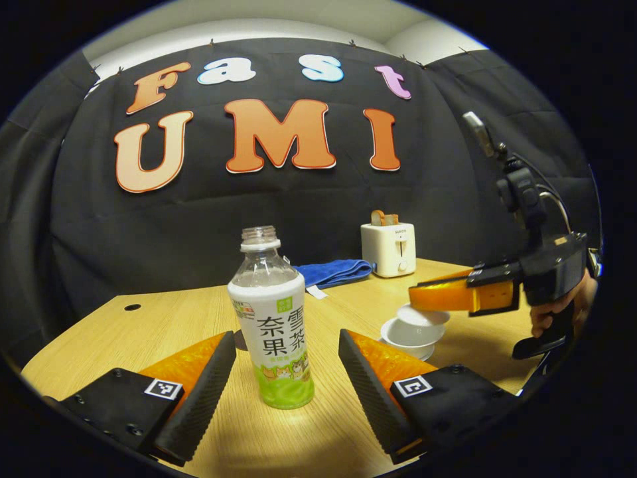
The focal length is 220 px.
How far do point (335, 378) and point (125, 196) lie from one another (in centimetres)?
76.2

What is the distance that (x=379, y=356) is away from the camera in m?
0.103

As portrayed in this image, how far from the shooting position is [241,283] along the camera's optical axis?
0.449 ft

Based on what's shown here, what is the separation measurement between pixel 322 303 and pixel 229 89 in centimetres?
81.2

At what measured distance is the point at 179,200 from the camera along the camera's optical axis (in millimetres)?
526

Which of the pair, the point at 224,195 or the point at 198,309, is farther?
the point at 224,195

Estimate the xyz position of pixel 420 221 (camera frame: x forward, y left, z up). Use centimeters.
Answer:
(74.8, -39.4, 7.7)

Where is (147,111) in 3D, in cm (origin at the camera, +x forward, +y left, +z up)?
(41.9, 56.0, 52.6)

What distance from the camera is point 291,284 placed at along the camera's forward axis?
0.142m

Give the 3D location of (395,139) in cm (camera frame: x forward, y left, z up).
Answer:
(73.2, -32.9, 44.8)

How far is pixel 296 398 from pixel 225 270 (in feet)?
1.804

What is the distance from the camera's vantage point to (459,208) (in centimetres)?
83.2

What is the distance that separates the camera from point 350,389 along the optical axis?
7.17 inches

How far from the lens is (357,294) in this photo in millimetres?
492

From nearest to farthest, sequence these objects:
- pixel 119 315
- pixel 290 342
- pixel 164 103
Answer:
pixel 290 342 → pixel 119 315 → pixel 164 103

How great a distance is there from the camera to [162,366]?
70 millimetres

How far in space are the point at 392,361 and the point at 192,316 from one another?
450 millimetres

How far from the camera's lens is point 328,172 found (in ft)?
2.208

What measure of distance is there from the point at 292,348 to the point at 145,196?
65.8cm

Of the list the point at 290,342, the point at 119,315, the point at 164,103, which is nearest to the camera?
the point at 290,342

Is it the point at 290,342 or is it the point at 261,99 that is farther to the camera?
the point at 261,99

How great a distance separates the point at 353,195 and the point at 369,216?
10.5cm
